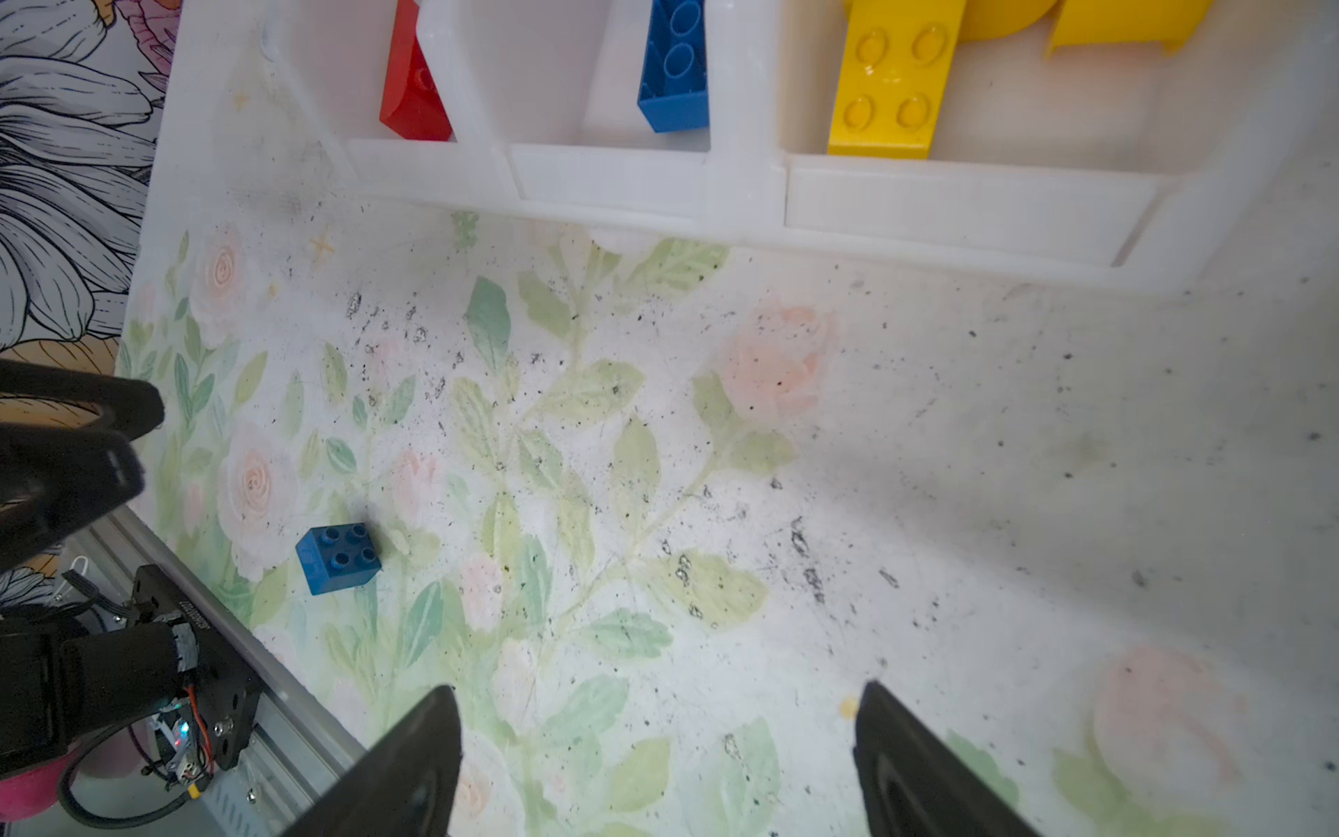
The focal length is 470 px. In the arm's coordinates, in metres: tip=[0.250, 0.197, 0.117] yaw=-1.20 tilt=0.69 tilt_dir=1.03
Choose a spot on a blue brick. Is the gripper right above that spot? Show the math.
Blue brick: pixel (337, 553)
Where the gripper would land: (771, 588)
Error right in the picture ≈ -0.242 m
Error up in the picture ≈ 0.001 m
Picture right, in the arm's axes = (cos(yaw), sin(yaw)) = (cos(-1.20), sin(-1.20)) = (0.362, -0.932)
Picture up, in the arm's axes = (-sin(yaw), cos(yaw)) = (0.932, 0.362)
Move = error right * picture right + error up * picture up = -0.242 * (0.362, -0.932) + 0.001 * (0.932, 0.362) = (-0.087, 0.226) m
Target = tip + move = (0.250, 0.197) + (-0.087, 0.226) = (0.163, 0.423) m
Distance to move = sqrt((-0.087)^2 + 0.226^2) = 0.242 m
Lined up (within 0.02 m)? 0.242 >= 0.02, so no
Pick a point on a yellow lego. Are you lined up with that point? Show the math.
Yellow lego: pixel (899, 36)
Where the gripper would land: (771, 588)
Error right in the picture ≈ 0.051 m
Error up in the picture ≈ 0.168 m
Picture right, in the arm's axes = (cos(yaw), sin(yaw)) = (cos(-1.20), sin(-1.20)) = (0.362, -0.932)
Picture up, in the arm's axes = (-sin(yaw), cos(yaw)) = (0.932, 0.362)
Move = error right * picture right + error up * picture up = 0.051 * (0.362, -0.932) + 0.168 * (0.932, 0.362) = (0.175, 0.013) m
Target = tip + move = (0.250, 0.197) + (0.175, 0.013) = (0.425, 0.210) m
Distance to move = sqrt(0.175^2 + 0.013^2) = 0.175 m
Lined up (within 0.02 m)? 0.175 >= 0.02, so no
